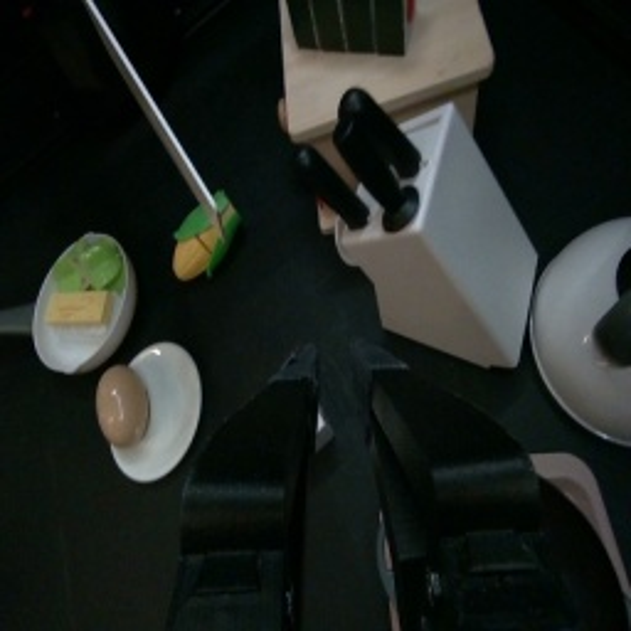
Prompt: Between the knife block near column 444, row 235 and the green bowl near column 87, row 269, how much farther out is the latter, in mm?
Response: Approx. 174 mm.

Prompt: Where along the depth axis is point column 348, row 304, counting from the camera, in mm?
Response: Approx. 344 mm.

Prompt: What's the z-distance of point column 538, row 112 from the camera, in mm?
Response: Approx. 348 mm.

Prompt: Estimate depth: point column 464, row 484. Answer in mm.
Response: Approx. 72 mm.

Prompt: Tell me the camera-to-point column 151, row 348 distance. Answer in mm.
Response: Approx. 377 mm.

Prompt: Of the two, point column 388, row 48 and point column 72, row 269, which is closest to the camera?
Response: Point column 388, row 48.

